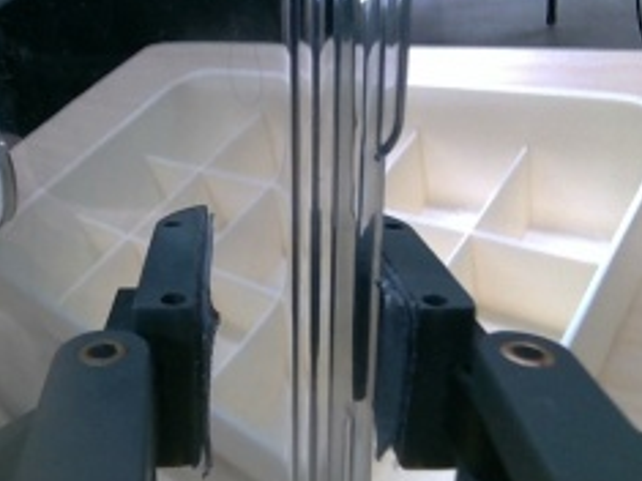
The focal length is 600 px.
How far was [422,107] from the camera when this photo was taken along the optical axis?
315mm

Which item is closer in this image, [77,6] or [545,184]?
[77,6]

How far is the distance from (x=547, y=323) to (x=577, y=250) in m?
0.051

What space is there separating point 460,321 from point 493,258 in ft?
0.637

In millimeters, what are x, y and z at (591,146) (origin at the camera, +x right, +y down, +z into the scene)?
(115, -41, 277)

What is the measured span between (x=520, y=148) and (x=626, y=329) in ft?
0.298

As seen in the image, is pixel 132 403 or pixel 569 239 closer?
pixel 132 403

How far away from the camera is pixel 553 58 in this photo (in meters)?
0.436

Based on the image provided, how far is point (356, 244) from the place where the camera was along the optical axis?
0.254 ft

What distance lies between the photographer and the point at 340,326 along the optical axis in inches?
3.14

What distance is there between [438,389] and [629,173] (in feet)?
0.758

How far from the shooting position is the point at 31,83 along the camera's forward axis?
179 mm

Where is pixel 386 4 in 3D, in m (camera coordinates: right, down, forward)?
(0.007, -0.027, 0.069)

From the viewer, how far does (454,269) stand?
0.865ft

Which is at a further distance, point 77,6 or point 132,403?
point 77,6

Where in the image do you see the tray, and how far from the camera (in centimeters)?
(605, 168), 28.1 centimeters

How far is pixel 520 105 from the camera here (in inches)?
11.17

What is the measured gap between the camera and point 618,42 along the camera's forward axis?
1482 millimetres
